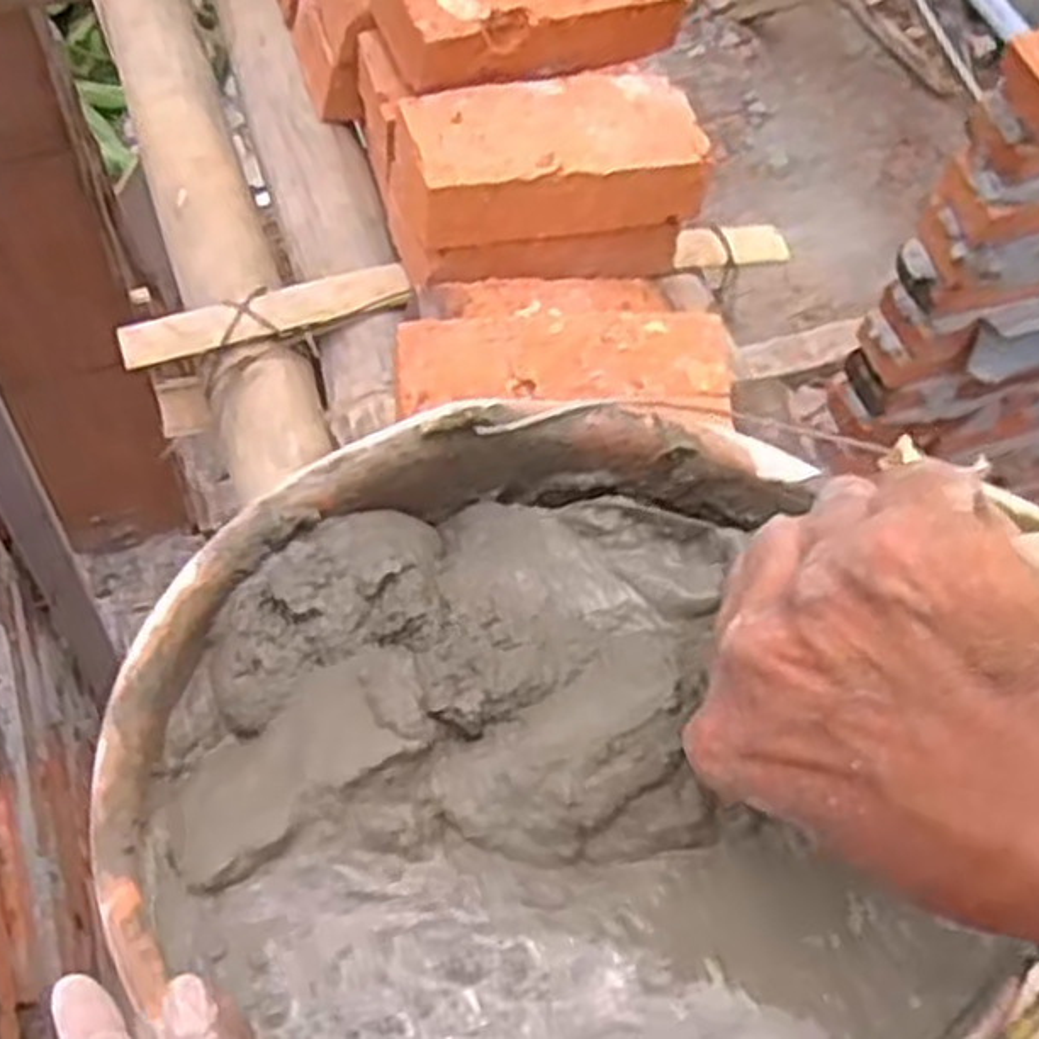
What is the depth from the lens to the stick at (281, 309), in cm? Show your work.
Opposite edges: (121, 351), (409, 282)
Actual size across the view ≈ 16.5 cm
Size in pixels = √((409 - 121)² + (351 - 282)²) = 296 px
Focal length ≈ 1270 px
Distance from the camera = focal length · actual size / size in pixels = 1270 · 16.5 / 296 = 70.8 cm
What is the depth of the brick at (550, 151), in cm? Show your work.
Opposite edges: (388, 182), (710, 145)
Actual size across the view ≈ 17.1 cm
Size in pixels = √((710 - 388)² + (182 - 145)²) = 324 px
Distance from the camera = focal length · actual size / size in pixels = 1270 · 17.1 / 324 = 67.0 cm
